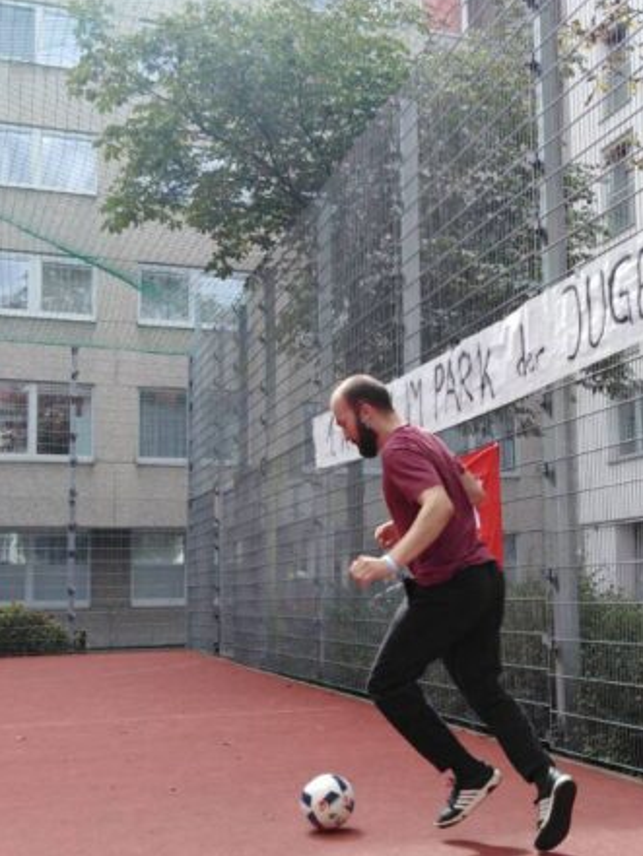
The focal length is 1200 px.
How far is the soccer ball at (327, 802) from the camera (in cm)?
466.8
